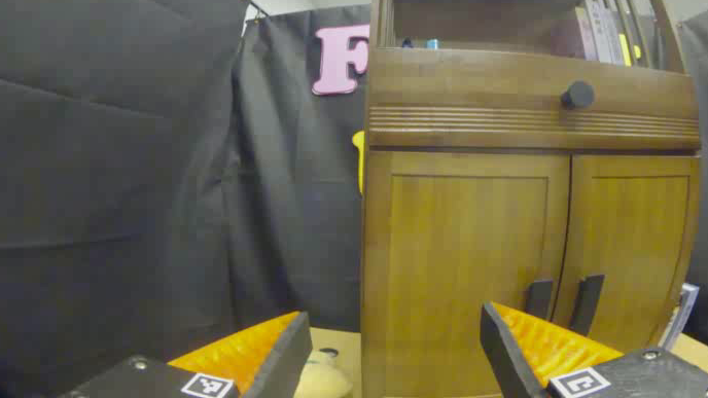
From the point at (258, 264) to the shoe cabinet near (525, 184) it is 107.4 centimetres.
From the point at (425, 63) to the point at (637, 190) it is 37.8 centimetres.
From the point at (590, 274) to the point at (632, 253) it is 8.2 centimetres.
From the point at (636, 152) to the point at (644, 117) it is 7.0 centimetres.
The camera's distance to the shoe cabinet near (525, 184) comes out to 37.9 centimetres.
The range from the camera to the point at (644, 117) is 33.8 centimetres.
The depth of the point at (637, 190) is 34.8 centimetres.
